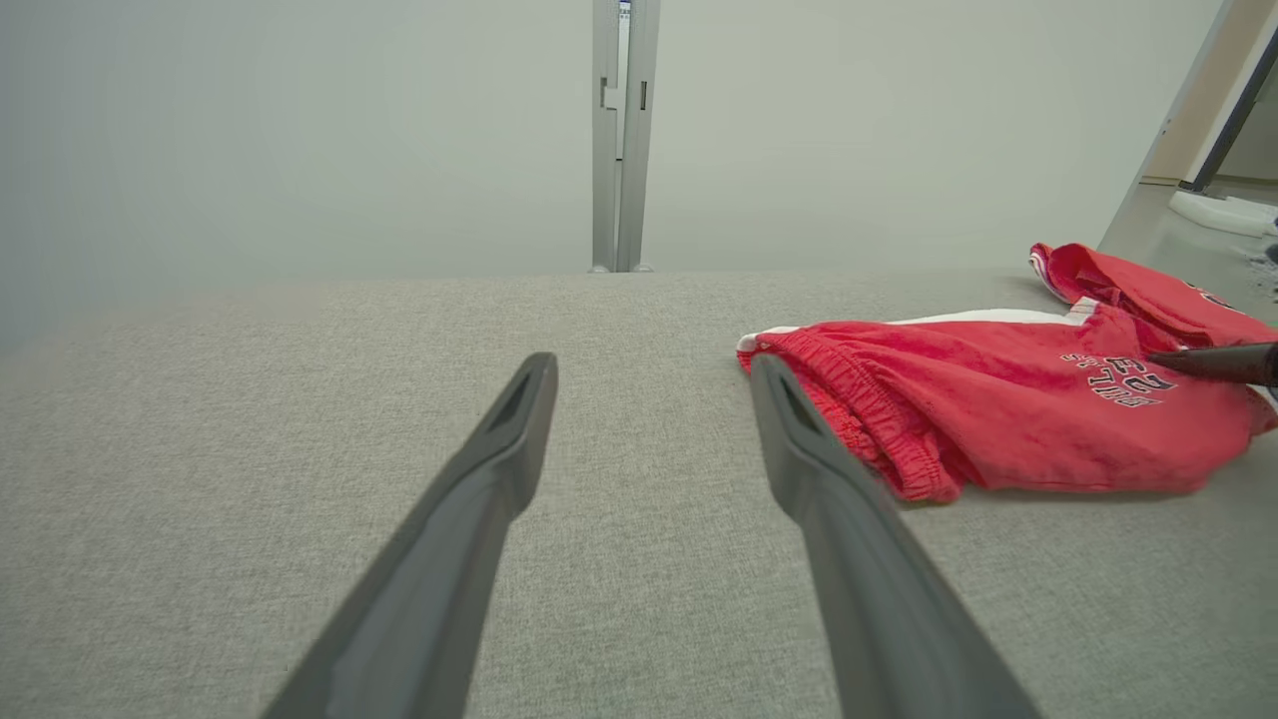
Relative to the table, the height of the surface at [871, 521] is 5.1 inches.
